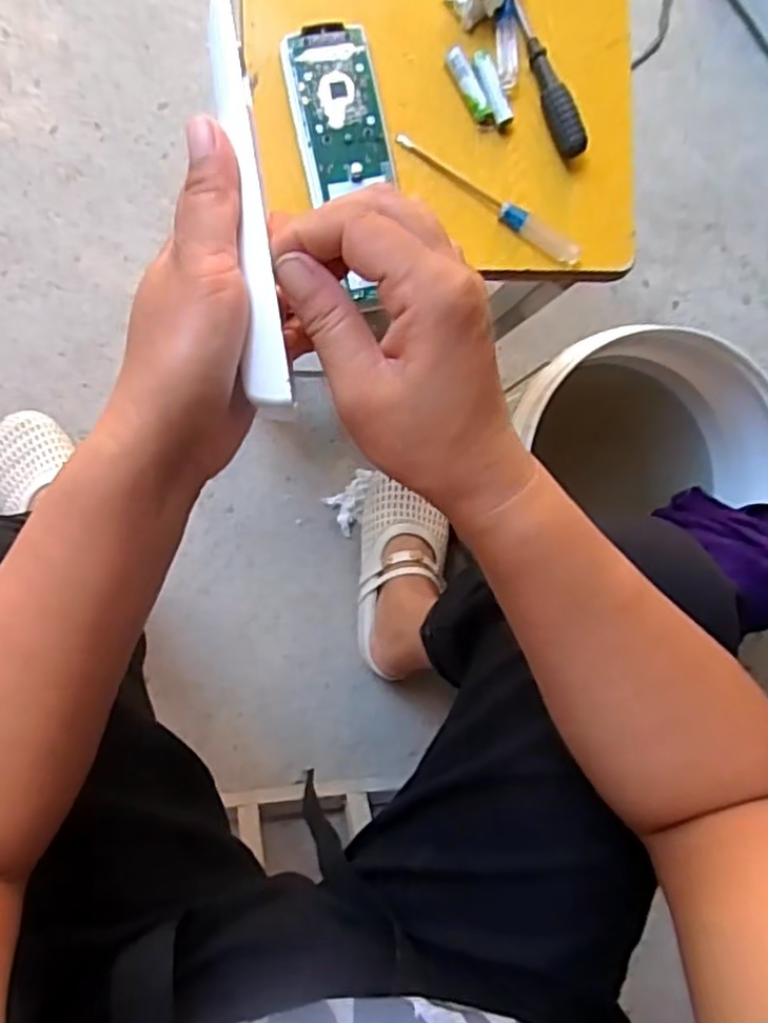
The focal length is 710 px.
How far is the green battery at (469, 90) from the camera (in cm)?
41.0
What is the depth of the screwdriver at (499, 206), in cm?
41.4
